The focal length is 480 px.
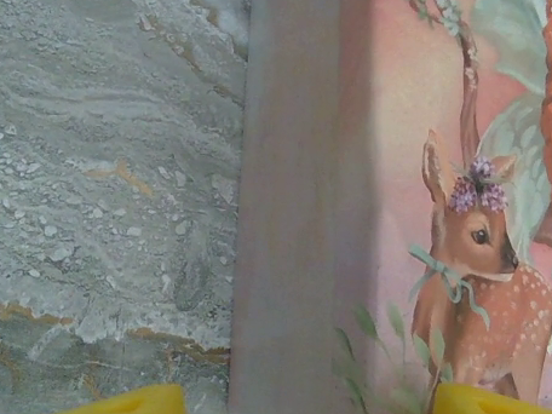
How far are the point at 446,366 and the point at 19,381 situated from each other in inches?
4.63

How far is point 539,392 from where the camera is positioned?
109mm

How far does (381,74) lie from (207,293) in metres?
0.098

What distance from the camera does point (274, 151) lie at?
14.4cm

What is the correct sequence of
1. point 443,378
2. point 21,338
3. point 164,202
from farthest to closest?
point 164,202 → point 21,338 → point 443,378

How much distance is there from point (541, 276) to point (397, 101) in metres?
0.058

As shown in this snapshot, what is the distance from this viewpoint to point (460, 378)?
0.322ft

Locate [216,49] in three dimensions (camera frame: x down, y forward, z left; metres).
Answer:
(-0.058, 0.178, 0.022)

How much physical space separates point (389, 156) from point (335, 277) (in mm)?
27

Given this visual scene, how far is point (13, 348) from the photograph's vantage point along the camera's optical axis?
137 mm

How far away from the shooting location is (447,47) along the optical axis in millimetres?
108

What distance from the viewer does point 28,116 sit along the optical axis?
0.148 metres

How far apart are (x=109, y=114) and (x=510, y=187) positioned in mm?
122

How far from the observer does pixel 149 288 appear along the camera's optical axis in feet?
0.510

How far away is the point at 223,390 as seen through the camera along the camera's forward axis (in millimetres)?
161

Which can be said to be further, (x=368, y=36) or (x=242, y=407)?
(x=242, y=407)

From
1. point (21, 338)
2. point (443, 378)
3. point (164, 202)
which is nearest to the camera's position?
point (443, 378)

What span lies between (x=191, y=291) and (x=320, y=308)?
2.69 inches

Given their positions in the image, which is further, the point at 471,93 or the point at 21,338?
the point at 21,338

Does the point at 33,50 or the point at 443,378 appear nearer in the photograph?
the point at 443,378

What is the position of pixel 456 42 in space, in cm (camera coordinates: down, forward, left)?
(-3.8, 11.0, -4.2)

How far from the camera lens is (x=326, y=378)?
0.325 ft

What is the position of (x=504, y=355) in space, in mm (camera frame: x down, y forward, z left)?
(34, 105, -52)
